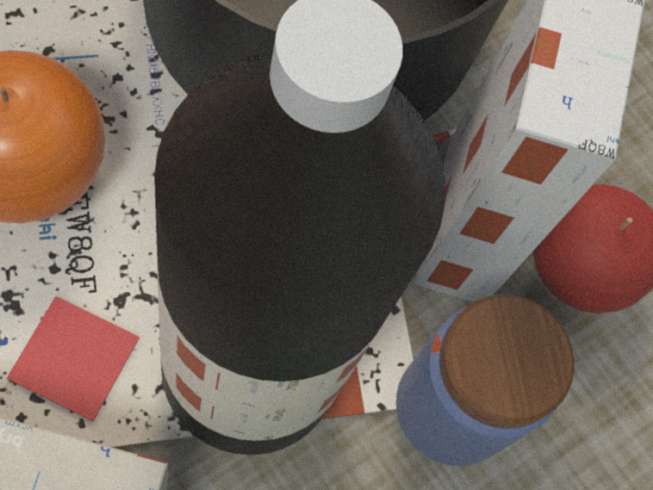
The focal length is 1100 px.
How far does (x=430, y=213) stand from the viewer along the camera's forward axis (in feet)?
1.054

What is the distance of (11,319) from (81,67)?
14.4cm

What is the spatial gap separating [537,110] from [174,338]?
6.25 inches

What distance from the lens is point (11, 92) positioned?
49.7 centimetres

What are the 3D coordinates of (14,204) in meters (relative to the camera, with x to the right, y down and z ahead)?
(-0.144, -0.019, 0.507)

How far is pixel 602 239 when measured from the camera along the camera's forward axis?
532 millimetres

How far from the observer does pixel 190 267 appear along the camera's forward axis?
31.5cm

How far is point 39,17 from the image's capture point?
598 mm

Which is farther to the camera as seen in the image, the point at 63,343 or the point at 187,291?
the point at 63,343

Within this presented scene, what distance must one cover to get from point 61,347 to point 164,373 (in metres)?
0.065

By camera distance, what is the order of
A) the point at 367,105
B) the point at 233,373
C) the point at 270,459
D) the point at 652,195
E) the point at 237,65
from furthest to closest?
the point at 652,195 > the point at 270,459 > the point at 233,373 > the point at 237,65 > the point at 367,105

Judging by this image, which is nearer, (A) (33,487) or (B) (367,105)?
(B) (367,105)

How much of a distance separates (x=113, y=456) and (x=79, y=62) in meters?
0.234

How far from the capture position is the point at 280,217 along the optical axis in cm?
29.0

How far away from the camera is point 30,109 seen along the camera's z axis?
0.496m

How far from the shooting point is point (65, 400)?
52.6cm

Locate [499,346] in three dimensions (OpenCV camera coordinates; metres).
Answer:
(0.072, 0.042, 0.458)
